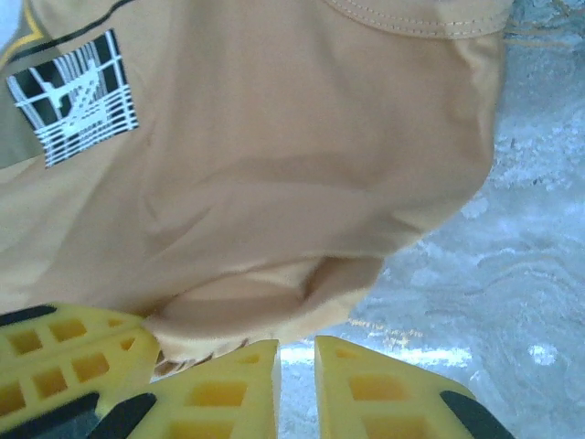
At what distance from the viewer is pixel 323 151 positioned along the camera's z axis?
0.165 m

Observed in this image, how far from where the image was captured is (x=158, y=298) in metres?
0.157

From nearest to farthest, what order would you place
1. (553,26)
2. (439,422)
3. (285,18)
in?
(439,422) → (553,26) → (285,18)

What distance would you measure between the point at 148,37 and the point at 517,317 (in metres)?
0.224

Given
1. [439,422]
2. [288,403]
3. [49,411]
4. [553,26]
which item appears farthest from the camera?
[288,403]

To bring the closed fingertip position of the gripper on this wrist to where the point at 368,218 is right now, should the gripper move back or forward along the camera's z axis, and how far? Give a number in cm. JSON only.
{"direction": "forward", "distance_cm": 5.4}

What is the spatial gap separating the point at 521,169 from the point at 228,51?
0.466 ft

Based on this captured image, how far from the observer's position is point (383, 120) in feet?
0.510

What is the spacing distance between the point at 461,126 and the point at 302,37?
81 mm

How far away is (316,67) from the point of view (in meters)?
0.162

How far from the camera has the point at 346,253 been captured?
14.8 cm

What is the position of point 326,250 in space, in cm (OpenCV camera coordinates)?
(1.4, 1.2, 14.8)

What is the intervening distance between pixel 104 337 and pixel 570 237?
18.4cm

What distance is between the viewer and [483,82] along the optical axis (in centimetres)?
14.2

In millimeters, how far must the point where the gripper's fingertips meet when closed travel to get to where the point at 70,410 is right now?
72

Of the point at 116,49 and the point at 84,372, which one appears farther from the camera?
the point at 116,49

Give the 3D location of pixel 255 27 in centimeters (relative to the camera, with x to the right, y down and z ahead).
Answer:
(-1.8, -9.1, 16.9)

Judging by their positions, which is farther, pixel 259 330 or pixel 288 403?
pixel 288 403

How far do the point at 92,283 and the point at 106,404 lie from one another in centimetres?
12.8

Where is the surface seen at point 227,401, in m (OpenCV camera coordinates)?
(-0.014, 0.037, 0.073)

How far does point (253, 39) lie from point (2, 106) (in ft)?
0.568

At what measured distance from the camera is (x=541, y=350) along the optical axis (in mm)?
149

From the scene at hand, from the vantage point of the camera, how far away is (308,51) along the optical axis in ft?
0.533

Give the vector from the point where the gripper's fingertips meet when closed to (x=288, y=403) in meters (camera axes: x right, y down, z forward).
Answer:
(-0.004, 0.063, 0.097)

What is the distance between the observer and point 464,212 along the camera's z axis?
0.495ft

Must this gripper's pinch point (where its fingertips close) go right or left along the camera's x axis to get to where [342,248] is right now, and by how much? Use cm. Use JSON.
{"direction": "right", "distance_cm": 1.9}

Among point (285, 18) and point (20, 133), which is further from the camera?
point (20, 133)
